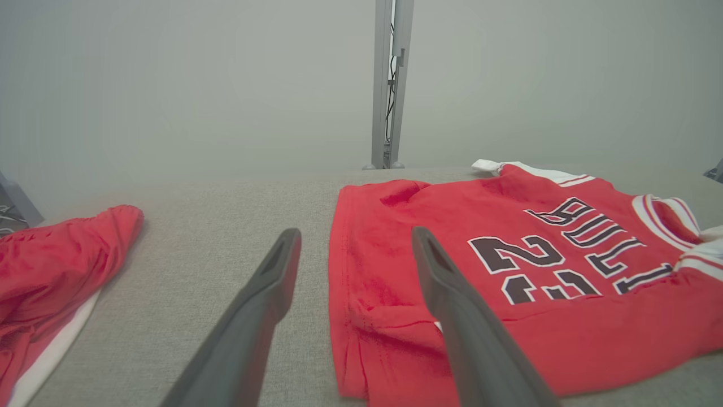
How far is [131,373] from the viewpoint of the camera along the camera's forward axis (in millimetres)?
176

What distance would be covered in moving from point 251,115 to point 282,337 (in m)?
0.567

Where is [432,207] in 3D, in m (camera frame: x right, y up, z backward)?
(0.078, 0.011, -0.303)

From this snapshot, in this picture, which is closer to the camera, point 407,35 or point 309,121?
point 407,35

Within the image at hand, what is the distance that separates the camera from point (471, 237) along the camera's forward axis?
0.270 metres

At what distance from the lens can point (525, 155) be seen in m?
0.732

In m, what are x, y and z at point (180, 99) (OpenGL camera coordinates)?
(-0.394, 0.258, -0.592)

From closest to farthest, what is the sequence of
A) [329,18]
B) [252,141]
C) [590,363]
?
[590,363], [329,18], [252,141]

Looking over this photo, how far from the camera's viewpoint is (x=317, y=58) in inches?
22.28

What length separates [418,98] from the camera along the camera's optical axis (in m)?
0.638

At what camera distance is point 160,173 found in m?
0.693

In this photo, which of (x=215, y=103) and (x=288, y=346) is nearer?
(x=288, y=346)

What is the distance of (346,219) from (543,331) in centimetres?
19.6

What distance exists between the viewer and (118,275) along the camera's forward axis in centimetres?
24.4

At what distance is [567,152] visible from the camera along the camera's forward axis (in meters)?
0.731

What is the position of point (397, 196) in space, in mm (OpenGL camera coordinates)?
(40, 23, -308)

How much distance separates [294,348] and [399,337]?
0.073 m

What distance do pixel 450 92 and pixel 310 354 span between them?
0.633 meters

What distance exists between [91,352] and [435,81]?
0.689 m

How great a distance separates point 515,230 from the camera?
27.9 cm

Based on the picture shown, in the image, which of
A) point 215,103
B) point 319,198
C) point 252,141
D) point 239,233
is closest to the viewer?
point 239,233

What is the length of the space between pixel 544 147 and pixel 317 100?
0.597m

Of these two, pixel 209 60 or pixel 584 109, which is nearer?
pixel 209 60
